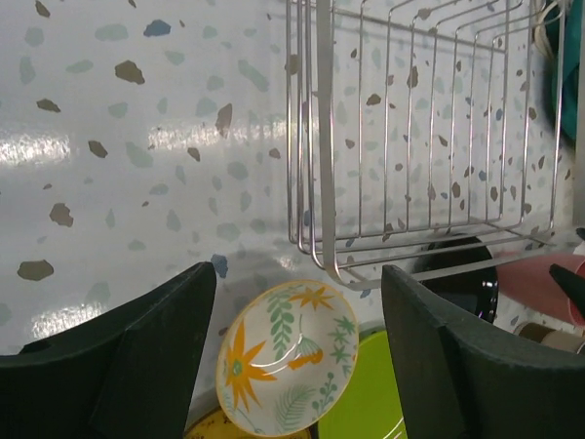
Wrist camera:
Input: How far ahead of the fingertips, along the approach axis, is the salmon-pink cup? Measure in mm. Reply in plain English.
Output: 153 millimetres or so.
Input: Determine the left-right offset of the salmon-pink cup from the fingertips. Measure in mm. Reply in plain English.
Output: Probably 256 millimetres to the right.
